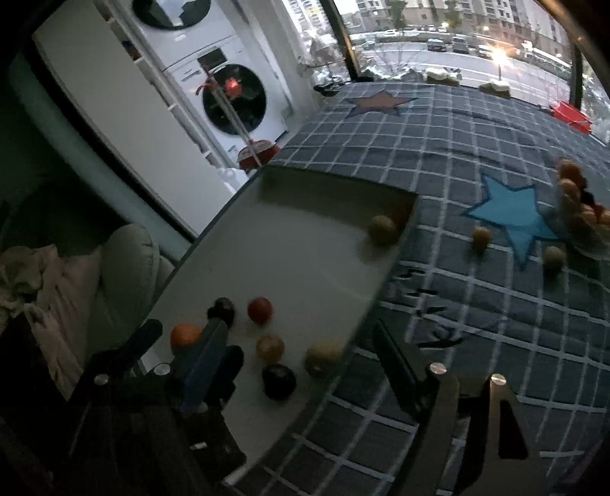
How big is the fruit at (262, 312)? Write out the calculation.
Actual size: about 2.2 cm
Opposite edges: (251, 301), (269, 319)
Size in the image = sqrt((269 - 251)^2 + (319 - 301)^2) = 25 px
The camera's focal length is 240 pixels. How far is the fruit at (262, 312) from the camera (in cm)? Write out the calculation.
Distance from the camera = focal length * actual size / size in the image = 240 * 2.2 / 25 = 21.1 cm
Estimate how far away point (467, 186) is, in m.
0.207
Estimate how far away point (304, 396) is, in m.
0.163
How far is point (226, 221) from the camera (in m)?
0.285
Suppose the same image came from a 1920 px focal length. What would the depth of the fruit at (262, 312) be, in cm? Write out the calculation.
Distance from the camera = focal length * actual size / size in the image = 1920 * 2.2 / 25 = 169.0 cm
